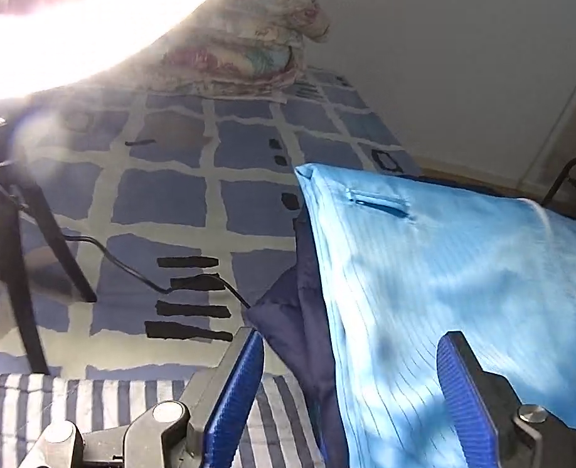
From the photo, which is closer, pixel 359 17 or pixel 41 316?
pixel 41 316

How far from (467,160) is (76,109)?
1.601 m

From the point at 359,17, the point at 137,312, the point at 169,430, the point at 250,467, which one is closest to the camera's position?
the point at 169,430

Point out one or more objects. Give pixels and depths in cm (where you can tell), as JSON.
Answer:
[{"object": "blue garment", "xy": [471, 295]}, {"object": "bed", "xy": [157, 170], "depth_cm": 54.4}]

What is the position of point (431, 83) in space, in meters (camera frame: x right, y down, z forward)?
(0.543, -0.598, 1.374)

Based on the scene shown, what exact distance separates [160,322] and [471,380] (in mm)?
314

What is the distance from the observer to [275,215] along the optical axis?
20.92 inches

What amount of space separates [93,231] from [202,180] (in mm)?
188

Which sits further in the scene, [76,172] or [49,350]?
[76,172]

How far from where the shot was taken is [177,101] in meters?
0.746

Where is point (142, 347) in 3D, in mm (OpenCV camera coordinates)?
(-129, 97, 315)

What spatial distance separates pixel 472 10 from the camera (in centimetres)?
119.1

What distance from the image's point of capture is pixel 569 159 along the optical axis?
177.3 cm

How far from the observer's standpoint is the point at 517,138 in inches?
63.94

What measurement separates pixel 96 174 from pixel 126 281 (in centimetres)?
21.0

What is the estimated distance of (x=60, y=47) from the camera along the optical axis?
157 mm

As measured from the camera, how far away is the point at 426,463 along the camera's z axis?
129mm

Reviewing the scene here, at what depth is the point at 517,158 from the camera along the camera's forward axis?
1707mm
